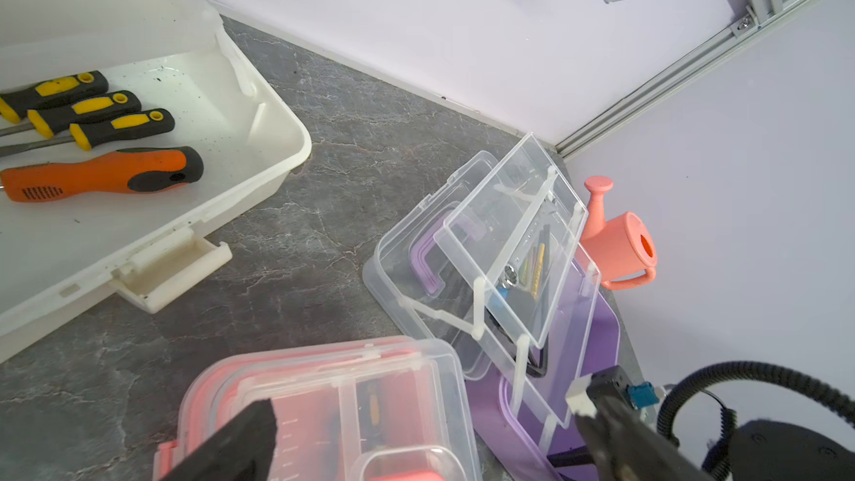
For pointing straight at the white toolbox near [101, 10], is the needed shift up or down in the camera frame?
up
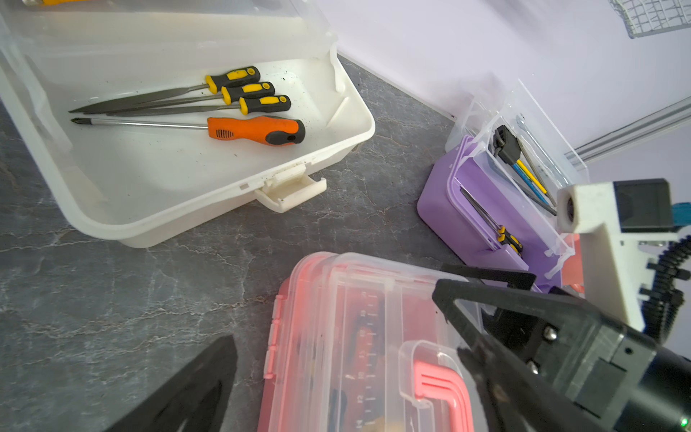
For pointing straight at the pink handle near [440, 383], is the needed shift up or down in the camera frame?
down
